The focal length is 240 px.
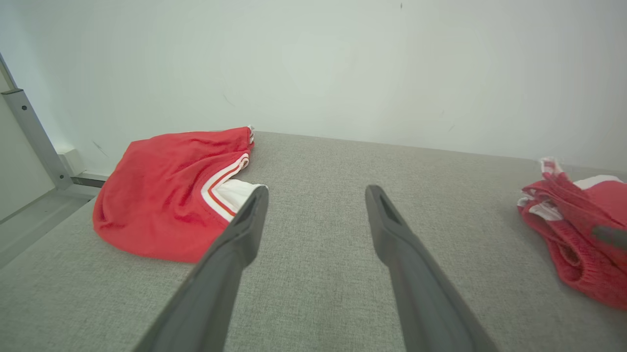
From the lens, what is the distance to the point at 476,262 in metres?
0.227

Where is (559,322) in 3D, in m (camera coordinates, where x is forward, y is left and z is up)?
(0.186, -0.202, -0.113)

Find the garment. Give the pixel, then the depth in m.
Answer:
(577,244), 0.198 m

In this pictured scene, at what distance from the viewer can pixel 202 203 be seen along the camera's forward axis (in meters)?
0.242

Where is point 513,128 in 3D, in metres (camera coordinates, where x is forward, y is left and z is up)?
(0.593, -0.504, 0.147)

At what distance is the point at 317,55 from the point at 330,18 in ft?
0.260

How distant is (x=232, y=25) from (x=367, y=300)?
634 mm

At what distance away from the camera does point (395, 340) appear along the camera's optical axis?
0.174 m

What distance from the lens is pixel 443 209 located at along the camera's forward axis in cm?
28.5

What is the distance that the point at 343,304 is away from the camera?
194 millimetres

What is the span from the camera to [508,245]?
24.5cm

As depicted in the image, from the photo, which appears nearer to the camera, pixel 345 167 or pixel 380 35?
pixel 345 167

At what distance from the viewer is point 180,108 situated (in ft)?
2.179

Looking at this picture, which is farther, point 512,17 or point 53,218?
point 53,218

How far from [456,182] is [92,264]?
0.438m

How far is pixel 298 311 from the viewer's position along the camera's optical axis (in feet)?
0.617

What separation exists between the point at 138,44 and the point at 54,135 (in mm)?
494

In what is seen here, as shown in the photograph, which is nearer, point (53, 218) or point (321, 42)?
point (321, 42)
